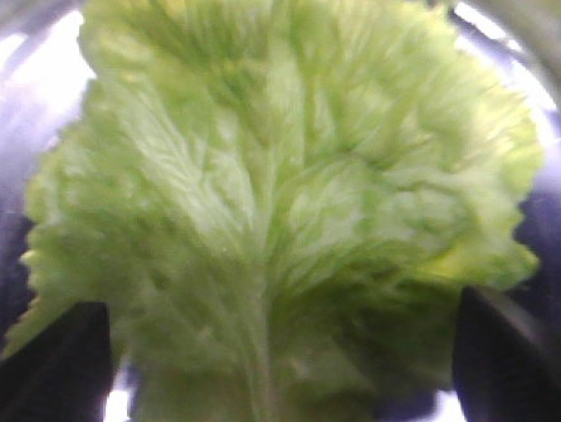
The crinkly light-green lettuce leaf at x=294, y=155 lies ahead of the gripper tips, along the gripper axis, by 0.010 metres.
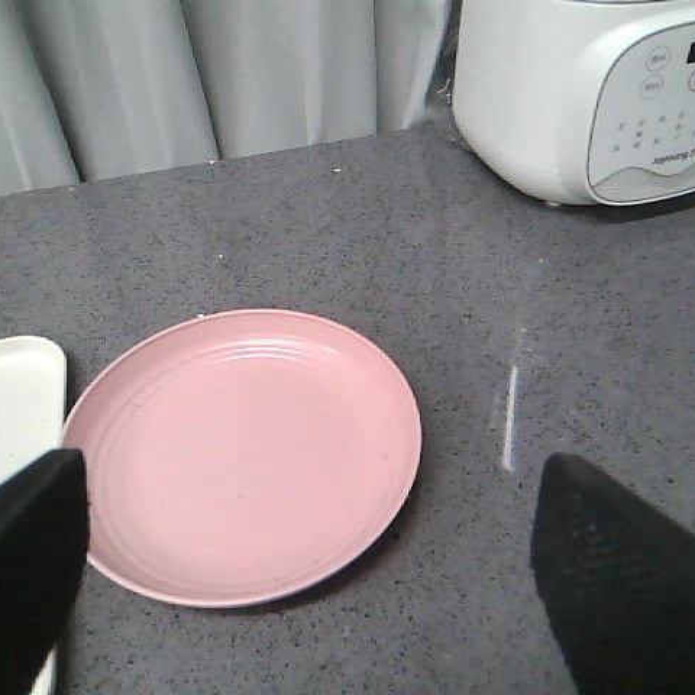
The white rice cooker at x=610, y=93 lies ahead of the gripper tips, along the gripper axis, by 0.396 metres.
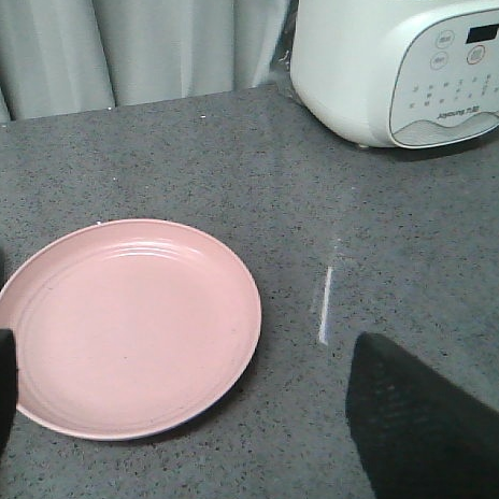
The pink plate at x=129, y=308 lies ahead of the gripper tips, along the gripper axis, by 0.273 metres.
